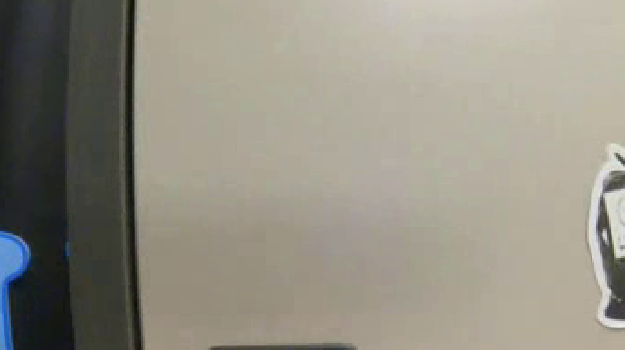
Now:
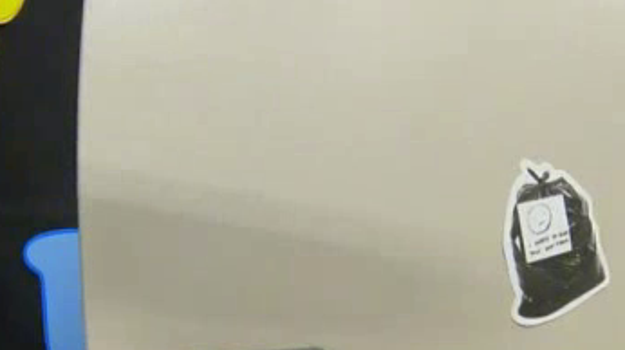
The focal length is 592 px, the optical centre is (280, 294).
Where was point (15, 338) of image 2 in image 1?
out of view
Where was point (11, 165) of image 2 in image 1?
out of view
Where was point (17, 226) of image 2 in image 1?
out of view
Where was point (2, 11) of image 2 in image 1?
out of view
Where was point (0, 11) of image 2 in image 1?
out of view
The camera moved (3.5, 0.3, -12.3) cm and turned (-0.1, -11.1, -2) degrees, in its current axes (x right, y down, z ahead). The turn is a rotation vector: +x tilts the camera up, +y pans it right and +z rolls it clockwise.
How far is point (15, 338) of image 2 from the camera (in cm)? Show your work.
Same point in image 1: out of view, so can't triangulate
Depth: about 77.4 cm
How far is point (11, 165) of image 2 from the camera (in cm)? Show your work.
Same point in image 1: out of view, so can't triangulate
Depth: about 74.4 cm
